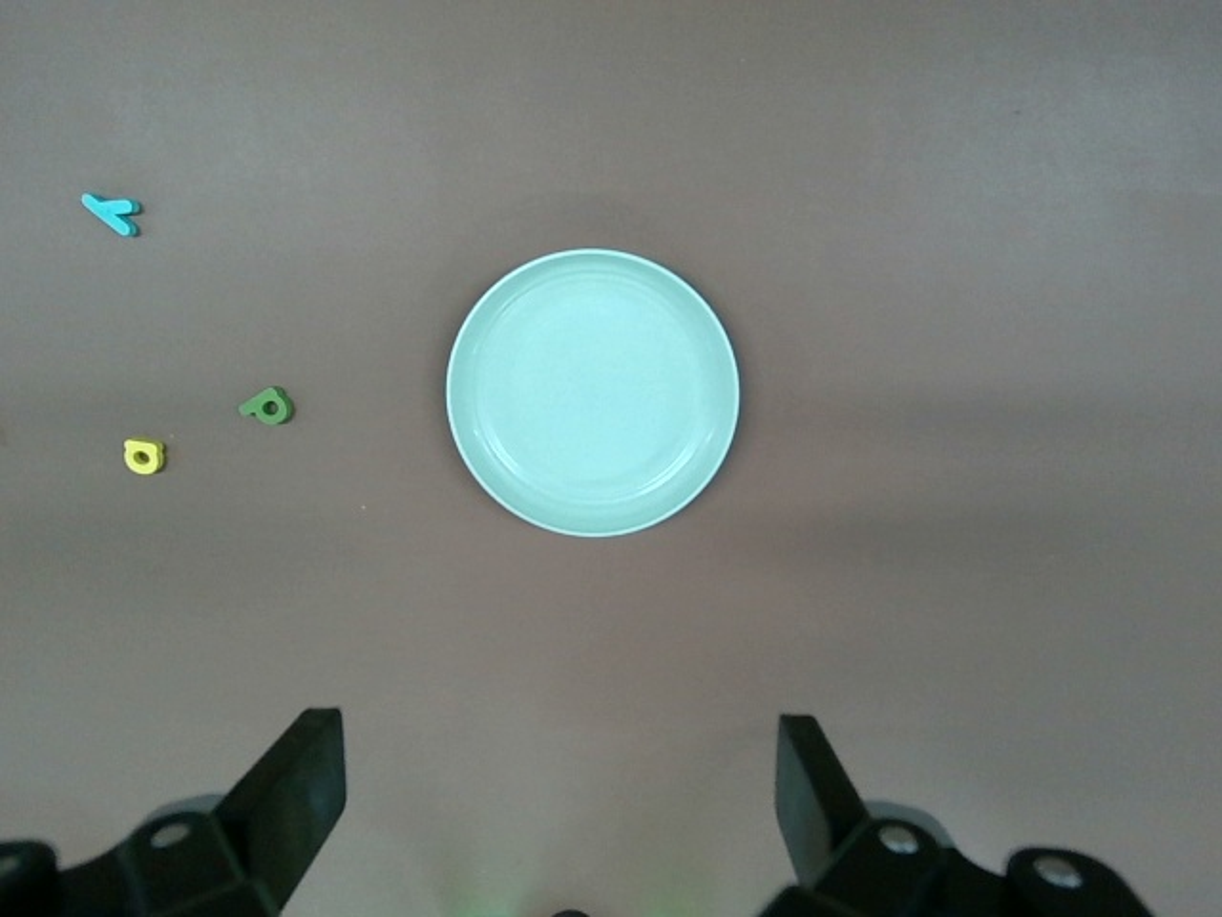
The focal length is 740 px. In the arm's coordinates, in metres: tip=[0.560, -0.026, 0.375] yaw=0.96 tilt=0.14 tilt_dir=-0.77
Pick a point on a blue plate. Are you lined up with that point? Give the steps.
Blue plate: pixel (592, 383)
Spot straight below the gripper: (606, 413)
Error right in the picture ≈ -0.008 m
Error up in the picture ≈ 0.021 m
Picture right, in the arm's axes = (cos(yaw), sin(yaw)) = (cos(0.96), sin(0.96)) = (0.574, 0.819)
Picture up, in the arm's axes = (-sin(yaw), cos(yaw)) = (-0.819, 0.574)
Move = error right × picture right + error up × picture up = -0.008 × (0.574, 0.819) + 0.021 × (-0.819, 0.574) = (-0.022, 0.006) m
New position = tip + move = (0.560, -0.026) + (-0.022, 0.006) = (0.538, -0.020) m
Distance to move = √((-0.022)² + 0.006²) = 0.023 m
Lined up (within 0.02 m)? 0.023 ≥ 0.02, so no
